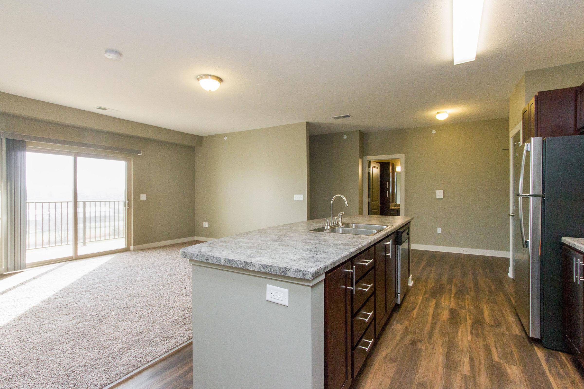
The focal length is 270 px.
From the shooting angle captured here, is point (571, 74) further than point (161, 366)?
Yes

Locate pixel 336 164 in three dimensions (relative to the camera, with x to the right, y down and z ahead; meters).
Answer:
(1.05, -0.70, 6.37)

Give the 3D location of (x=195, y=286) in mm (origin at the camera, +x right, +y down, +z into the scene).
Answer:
(-545, 515, 1528)

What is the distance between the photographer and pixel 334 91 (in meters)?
3.69

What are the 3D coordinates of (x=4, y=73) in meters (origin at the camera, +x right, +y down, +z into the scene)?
(-3.26, -1.37, 3.08)

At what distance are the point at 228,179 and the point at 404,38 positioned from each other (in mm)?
4859

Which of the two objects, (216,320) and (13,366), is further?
(13,366)

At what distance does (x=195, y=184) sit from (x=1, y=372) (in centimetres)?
545

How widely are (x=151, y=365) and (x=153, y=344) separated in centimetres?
26

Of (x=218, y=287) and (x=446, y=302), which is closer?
(x=218, y=287)

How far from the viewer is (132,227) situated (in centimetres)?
564

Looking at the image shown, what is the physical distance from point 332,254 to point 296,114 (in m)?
3.80

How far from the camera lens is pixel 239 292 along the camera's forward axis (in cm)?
138

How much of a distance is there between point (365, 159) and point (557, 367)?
500 cm

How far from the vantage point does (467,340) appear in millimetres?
2219

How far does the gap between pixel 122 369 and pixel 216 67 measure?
9.34 ft

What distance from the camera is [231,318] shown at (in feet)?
4.59

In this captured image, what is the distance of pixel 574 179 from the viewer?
2.02 metres

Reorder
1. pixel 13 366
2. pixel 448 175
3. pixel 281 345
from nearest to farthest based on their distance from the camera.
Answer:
1. pixel 281 345
2. pixel 13 366
3. pixel 448 175

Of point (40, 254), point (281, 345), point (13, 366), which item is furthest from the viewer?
point (40, 254)

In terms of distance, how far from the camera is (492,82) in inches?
132

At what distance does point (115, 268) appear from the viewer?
14.1 feet

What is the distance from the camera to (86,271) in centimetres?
418
